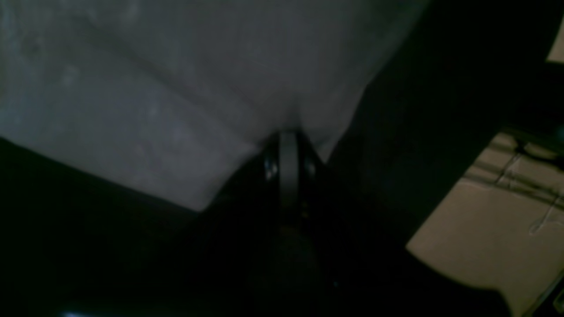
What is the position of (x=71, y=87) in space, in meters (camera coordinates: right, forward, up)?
(-0.097, 0.106, 0.033)

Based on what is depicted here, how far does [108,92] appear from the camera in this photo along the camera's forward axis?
10.7cm

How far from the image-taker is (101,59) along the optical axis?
101 millimetres

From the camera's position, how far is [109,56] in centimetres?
10.1

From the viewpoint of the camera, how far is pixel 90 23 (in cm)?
9.6

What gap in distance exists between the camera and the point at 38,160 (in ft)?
0.389

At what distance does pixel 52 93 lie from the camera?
0.107 meters

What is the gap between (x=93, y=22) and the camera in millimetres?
96

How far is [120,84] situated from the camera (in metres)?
0.106

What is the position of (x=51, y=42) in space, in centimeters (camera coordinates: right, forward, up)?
(-9.9, 9.8, 5.0)

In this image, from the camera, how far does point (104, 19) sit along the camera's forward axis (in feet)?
0.312
